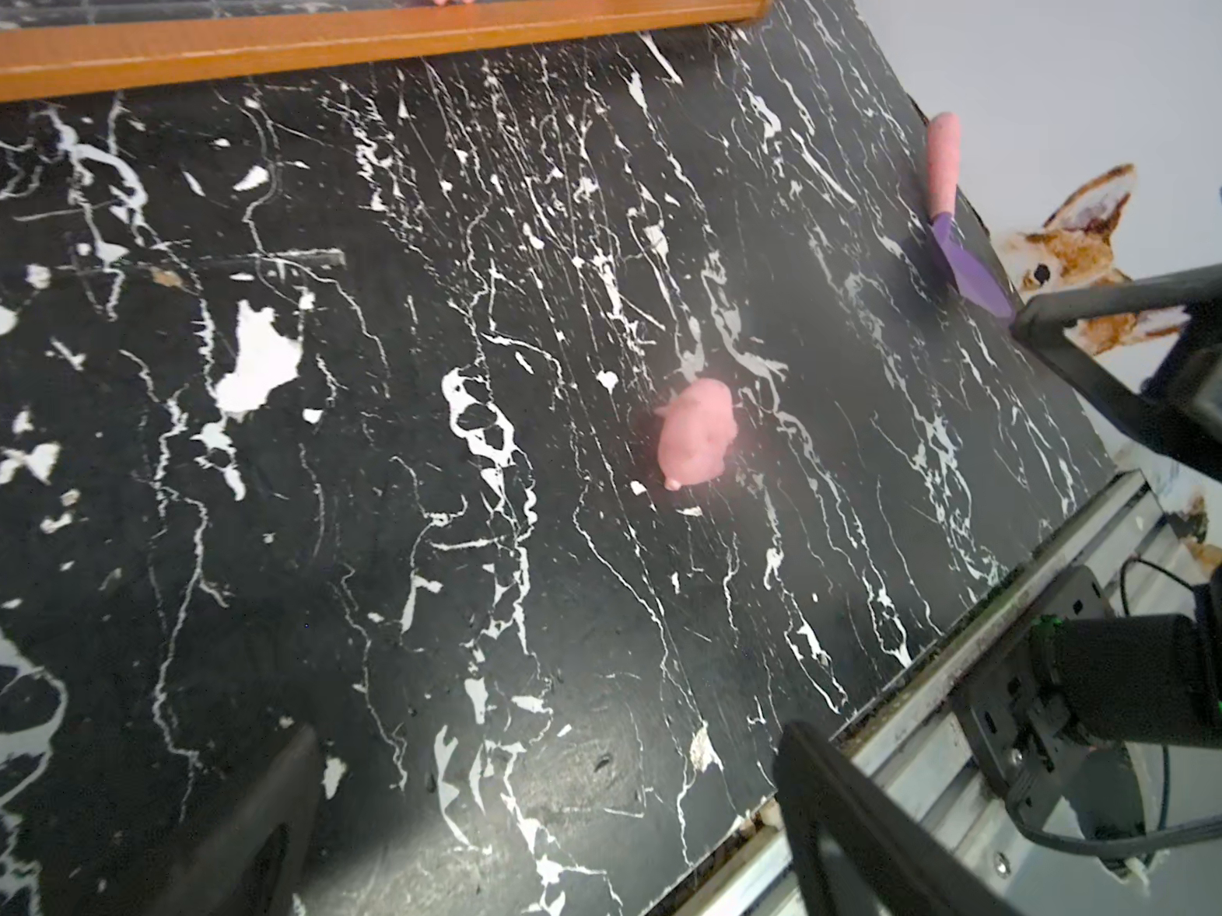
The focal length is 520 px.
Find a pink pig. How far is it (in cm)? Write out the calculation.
Pixel: (699, 429)
Edge pixels: (659, 438), (736, 427)
Size in the image = √((736 − 659)² + (438 − 427)²) = 78 px
Real size ≈ 3.5 cm
Depth = focal length × real size ÷ size in the image = 520 × 3.5 ÷ 78 = 23.3 cm
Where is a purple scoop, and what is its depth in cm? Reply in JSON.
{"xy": [979, 286], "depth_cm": 41.4}
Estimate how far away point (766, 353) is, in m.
0.311
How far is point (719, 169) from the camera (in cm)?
34.7
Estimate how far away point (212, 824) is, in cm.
7.2
